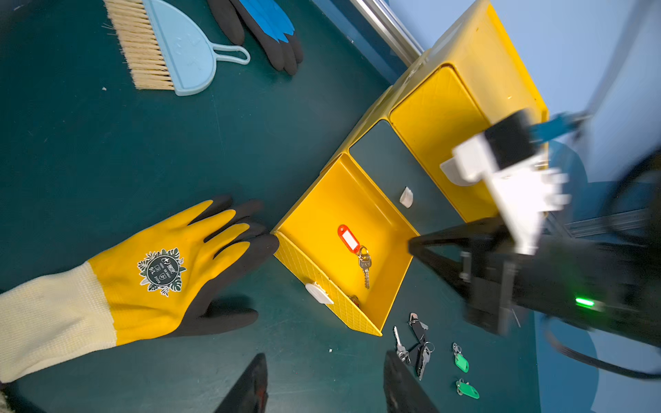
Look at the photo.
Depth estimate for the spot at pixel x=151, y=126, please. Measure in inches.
10.3
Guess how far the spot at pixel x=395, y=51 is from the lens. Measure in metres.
0.453
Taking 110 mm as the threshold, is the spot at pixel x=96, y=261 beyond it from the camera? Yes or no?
Yes.
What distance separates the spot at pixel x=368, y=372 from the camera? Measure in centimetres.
33.7
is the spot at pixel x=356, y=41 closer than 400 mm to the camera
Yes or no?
No.
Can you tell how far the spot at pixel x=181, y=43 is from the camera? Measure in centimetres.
29.3
